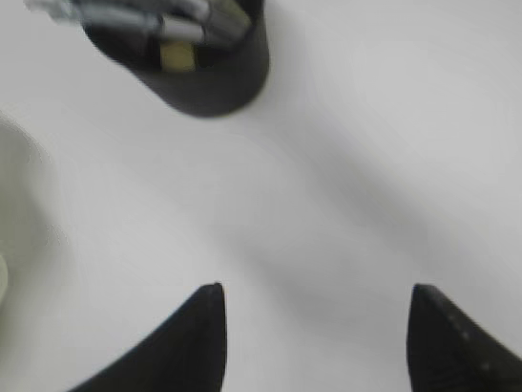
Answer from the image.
What forward distance along the approach axis separates the fingertips from the yellowish eraser at (177, 54)? [mm] -> Around 181 mm forward.
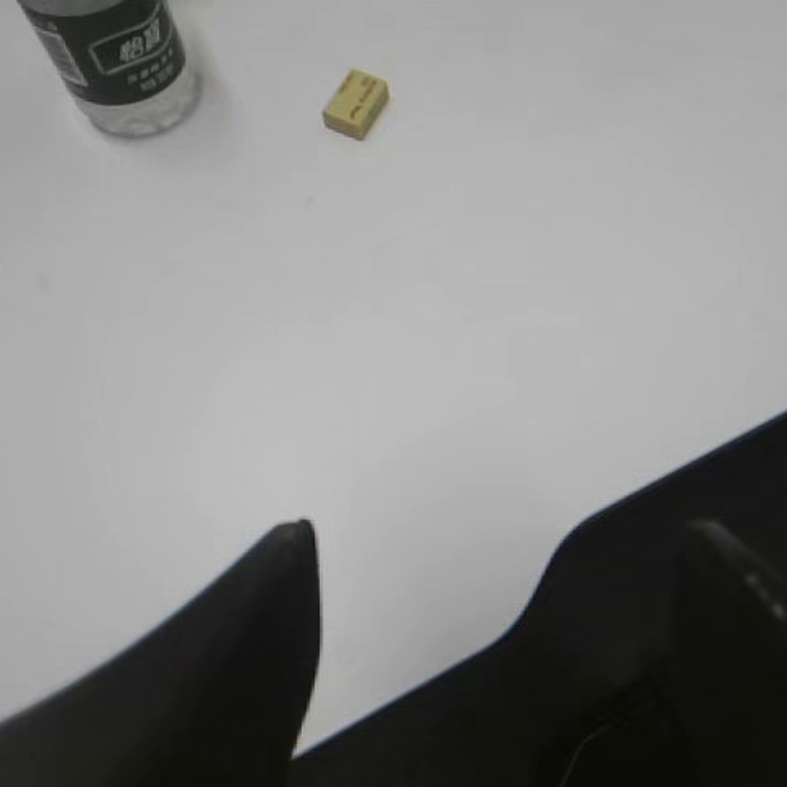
What forward distance along the approach axis separates the fingertips from the yellow eraser at (361, 97)? [mm] -> Around 327 mm forward.
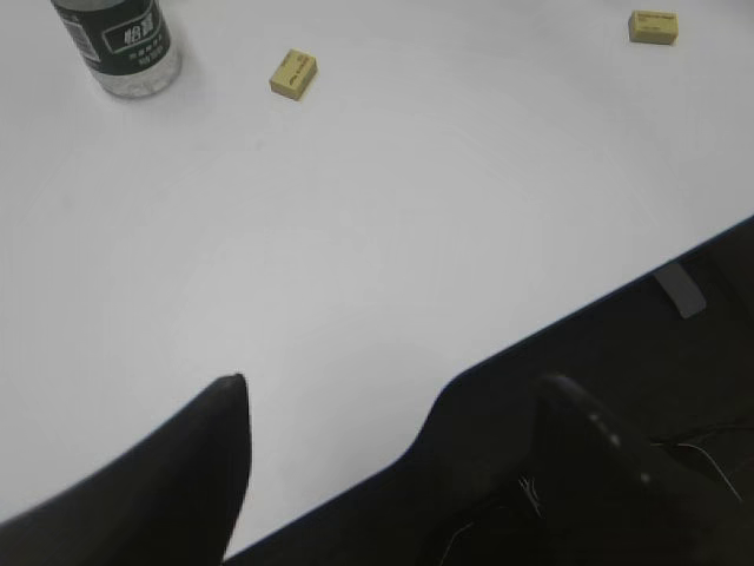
What forward distance along the approach axis separates the fingertips from the yellow eraser at (297, 70)? [mm] -> Around 326 mm forward.
